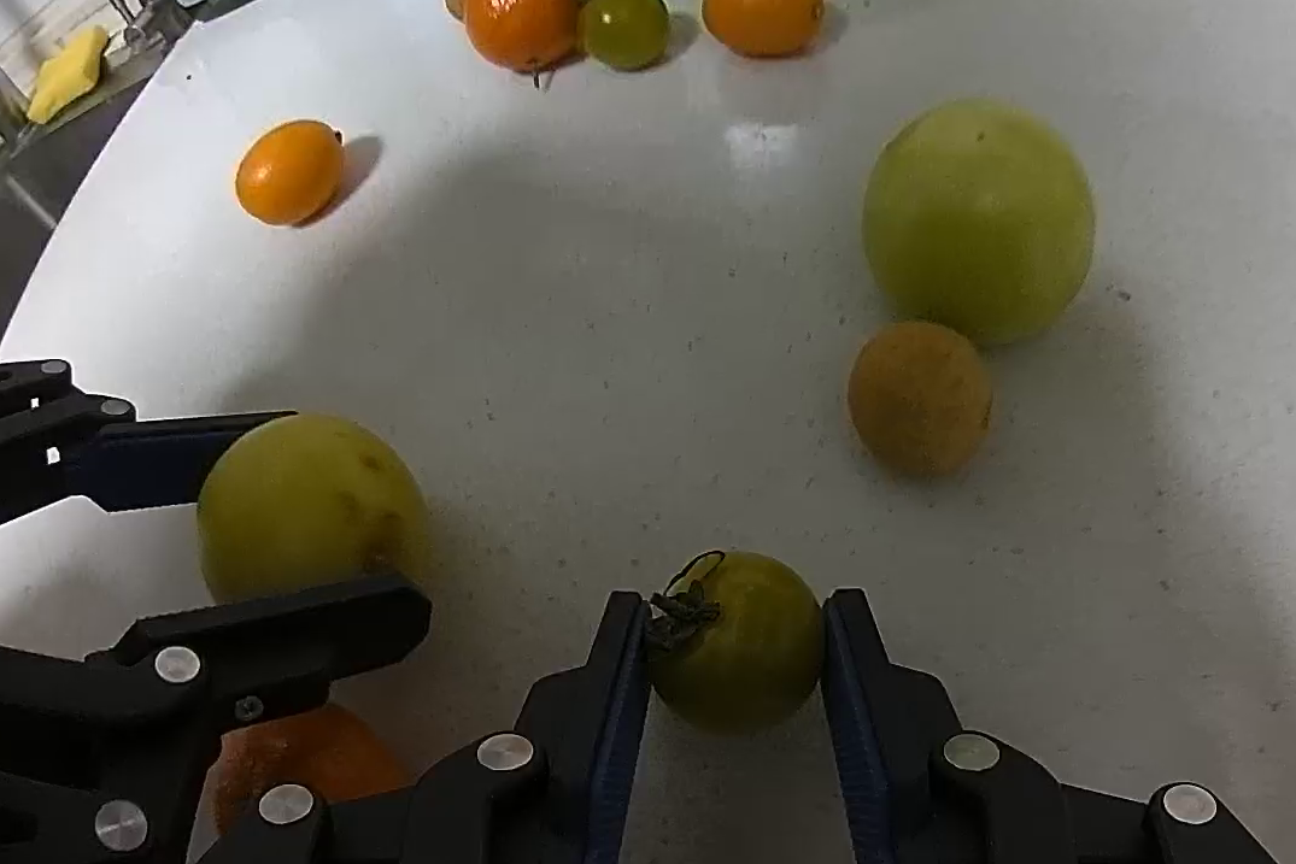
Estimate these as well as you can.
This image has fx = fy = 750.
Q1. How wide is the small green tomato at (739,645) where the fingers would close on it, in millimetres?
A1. It measures about 27 mm.

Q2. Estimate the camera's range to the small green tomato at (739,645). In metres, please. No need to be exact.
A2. Estimated at 0.10 m.

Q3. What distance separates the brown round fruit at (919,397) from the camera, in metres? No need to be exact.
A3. Depth: 0.13 m.

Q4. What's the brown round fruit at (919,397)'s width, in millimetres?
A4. About 27 mm.

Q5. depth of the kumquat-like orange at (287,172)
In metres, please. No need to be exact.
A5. Depth: 0.19 m.

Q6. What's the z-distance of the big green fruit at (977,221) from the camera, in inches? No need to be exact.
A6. Estimated at 5 in.

